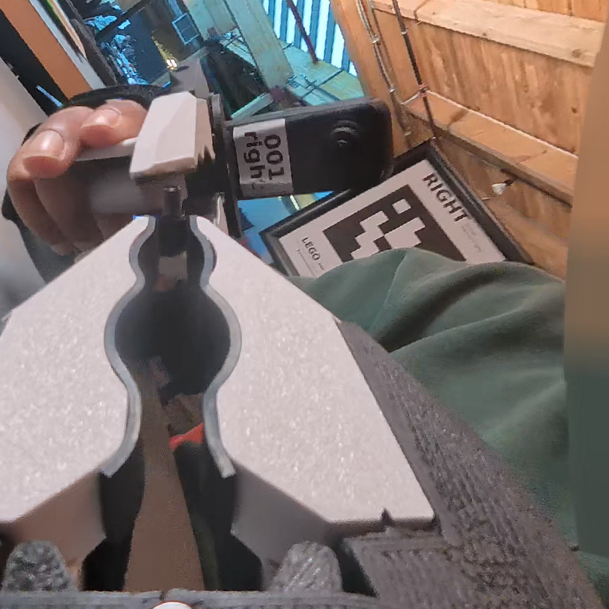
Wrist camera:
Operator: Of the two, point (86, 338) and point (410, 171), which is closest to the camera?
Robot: Point (86, 338)
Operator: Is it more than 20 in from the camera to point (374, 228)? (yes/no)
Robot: Yes
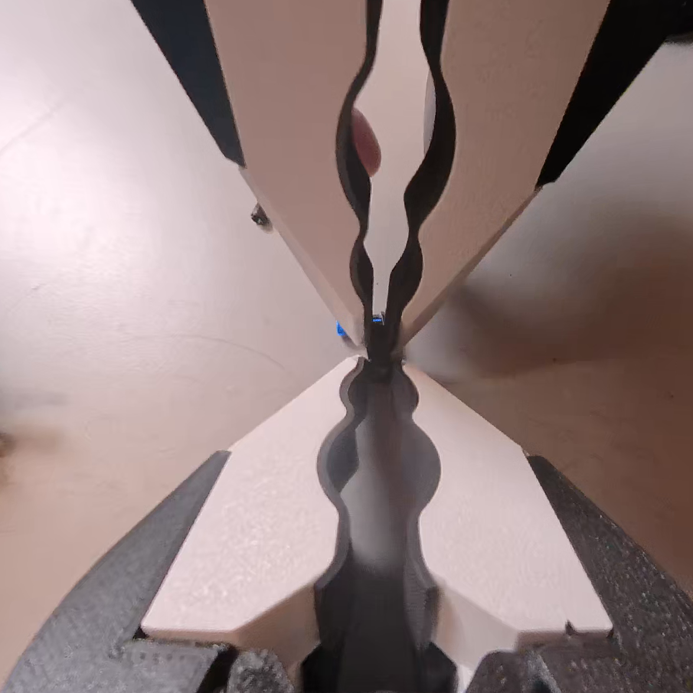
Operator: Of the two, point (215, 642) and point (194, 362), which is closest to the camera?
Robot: Point (215, 642)
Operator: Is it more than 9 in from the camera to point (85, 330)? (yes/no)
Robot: No
